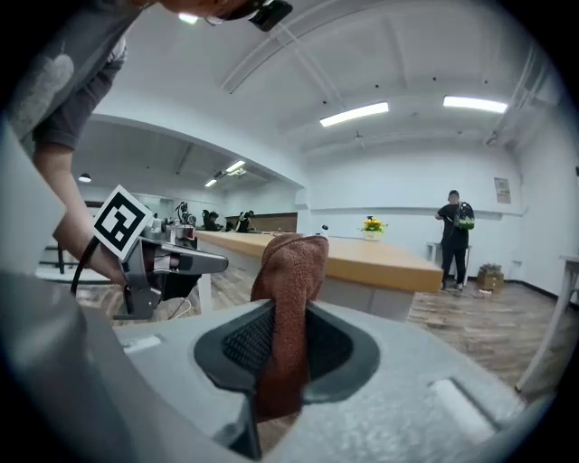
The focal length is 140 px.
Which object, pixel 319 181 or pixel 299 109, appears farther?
pixel 319 181

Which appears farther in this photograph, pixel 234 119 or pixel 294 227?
pixel 294 227

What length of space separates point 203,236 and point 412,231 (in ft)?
11.390

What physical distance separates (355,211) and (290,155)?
212.6 centimetres

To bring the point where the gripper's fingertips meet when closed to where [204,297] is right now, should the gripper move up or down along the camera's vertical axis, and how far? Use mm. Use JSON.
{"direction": "down", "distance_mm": 261}

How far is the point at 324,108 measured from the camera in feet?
7.092

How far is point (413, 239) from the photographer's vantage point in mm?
2335

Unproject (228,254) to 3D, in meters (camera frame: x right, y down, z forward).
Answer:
(-0.174, 0.059, 0.354)

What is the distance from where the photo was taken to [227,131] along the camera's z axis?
194.8 centimetres

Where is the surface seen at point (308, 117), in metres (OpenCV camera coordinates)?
(0.357, -2.532, 2.433)

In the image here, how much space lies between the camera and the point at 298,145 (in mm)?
3402

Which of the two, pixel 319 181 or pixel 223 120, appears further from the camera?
pixel 319 181

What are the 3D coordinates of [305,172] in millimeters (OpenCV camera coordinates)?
(391, -1747, 3696)

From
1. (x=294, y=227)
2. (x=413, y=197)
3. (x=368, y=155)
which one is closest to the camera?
(x=413, y=197)

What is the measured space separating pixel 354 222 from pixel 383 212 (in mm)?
717

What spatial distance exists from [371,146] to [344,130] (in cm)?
76.7

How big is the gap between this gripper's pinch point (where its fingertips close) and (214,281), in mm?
2046

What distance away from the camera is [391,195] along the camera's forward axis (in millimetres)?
2565

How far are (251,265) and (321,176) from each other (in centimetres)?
382.0

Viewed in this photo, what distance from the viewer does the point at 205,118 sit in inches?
63.88

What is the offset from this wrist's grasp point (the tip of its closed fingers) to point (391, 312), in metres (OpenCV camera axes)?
(0.126, 0.042, 0.022)

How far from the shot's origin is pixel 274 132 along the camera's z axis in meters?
2.747

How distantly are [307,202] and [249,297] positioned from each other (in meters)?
2.980

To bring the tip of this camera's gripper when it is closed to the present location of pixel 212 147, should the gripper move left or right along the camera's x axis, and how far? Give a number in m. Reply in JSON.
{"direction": "left", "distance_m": 1.353}

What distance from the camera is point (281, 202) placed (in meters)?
4.571

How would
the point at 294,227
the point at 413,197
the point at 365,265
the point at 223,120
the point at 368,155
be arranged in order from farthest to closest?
the point at 294,227
the point at 368,155
the point at 413,197
the point at 223,120
the point at 365,265

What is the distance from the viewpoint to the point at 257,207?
5.367 metres
